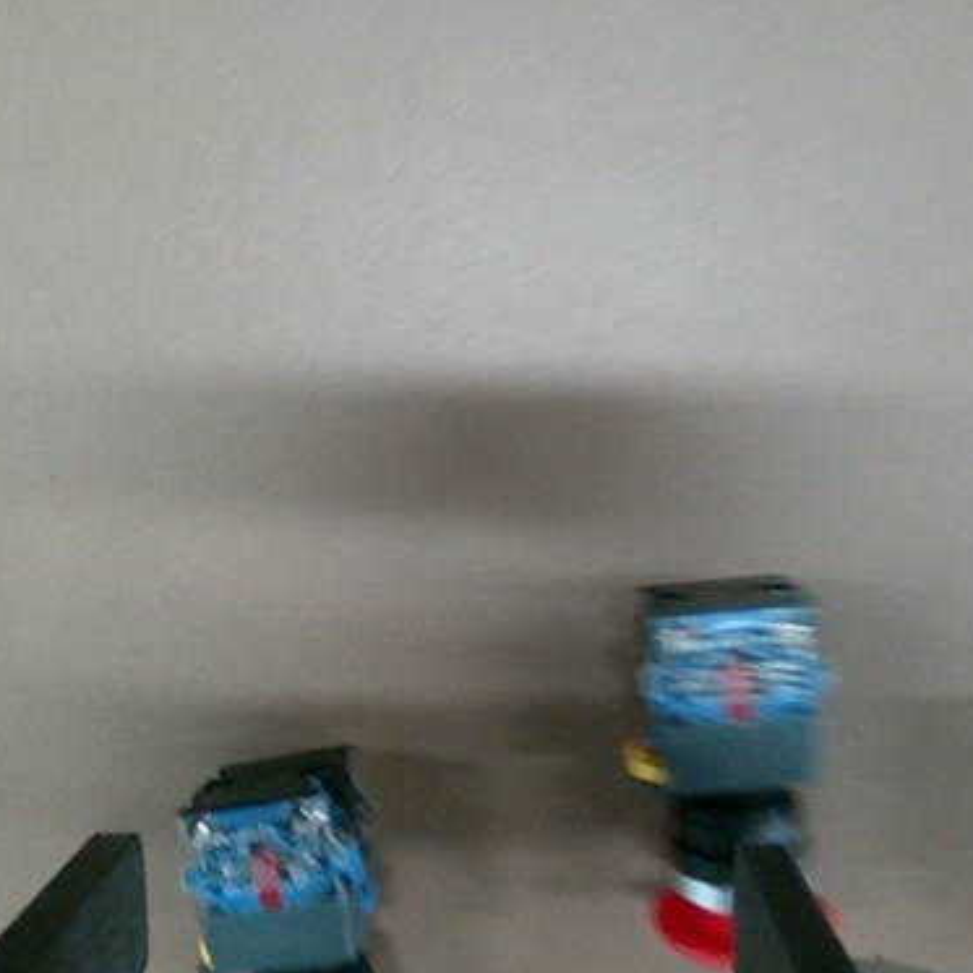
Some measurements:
> Straight-line distance, gripper fingertips to the red-capped button near (731,760)?
68 mm, roughly.
> how far r the fingers from the green-capped button near (296,940)
Around 71 mm, I'd say.
